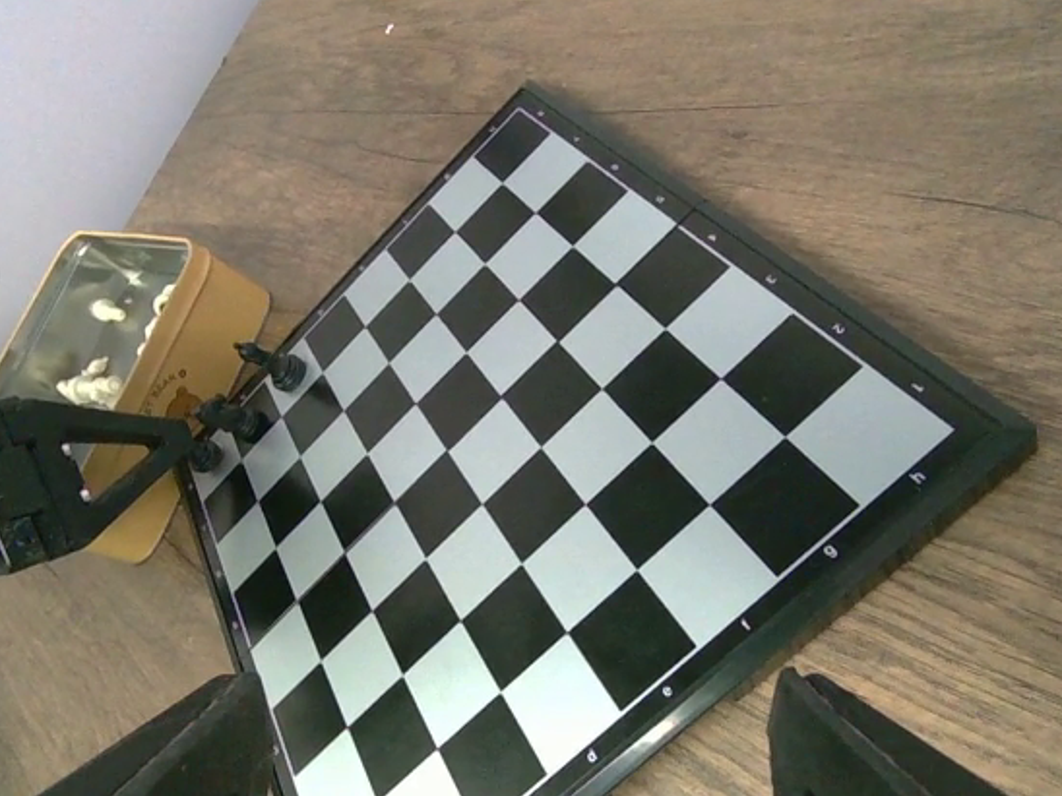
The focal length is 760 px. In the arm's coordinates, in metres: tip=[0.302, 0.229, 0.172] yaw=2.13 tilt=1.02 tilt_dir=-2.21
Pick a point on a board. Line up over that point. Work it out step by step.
Board: pixel (593, 452)
Where the gripper would land: (789, 783)
Gap right in the image ≈ -0.050 m
Gap up in the image ≈ 0.111 m
Image right, in the arm's axes = (cos(yaw), sin(yaw)) = (cos(2.13), sin(2.13)) = (-0.531, 0.848)
Image up, in the arm's axes = (-sin(yaw), cos(yaw)) = (-0.848, -0.531)
Move = gap right × image right + gap up × image up = -0.050 × (-0.531, 0.848) + 0.111 × (-0.848, -0.531) = (-0.068, -0.101) m
Goal = tip + move = (0.302, 0.229) + (-0.068, -0.101) = (0.234, 0.128) m
Distance to move = √((-0.068)² + (-0.101)²) = 0.122 m
Lined up to begin with (within 0.02 m)? 0.122 ≥ 0.02, so no
